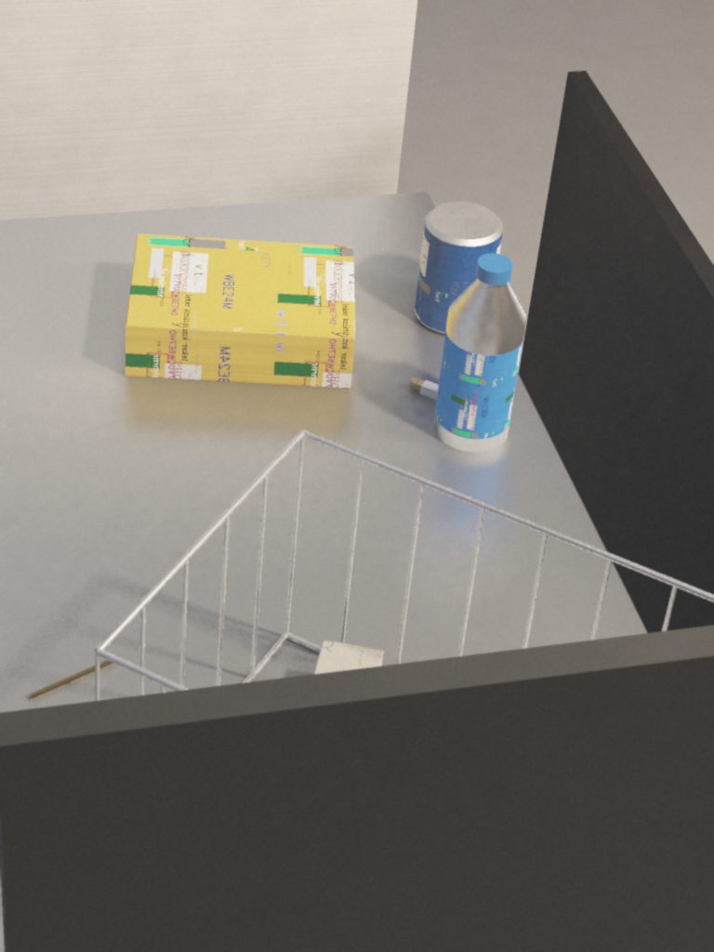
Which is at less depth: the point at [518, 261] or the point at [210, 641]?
It's the point at [210, 641].

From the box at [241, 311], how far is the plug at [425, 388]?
That's roughly 18 centimetres.

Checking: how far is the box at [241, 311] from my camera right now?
187 centimetres, roughly.

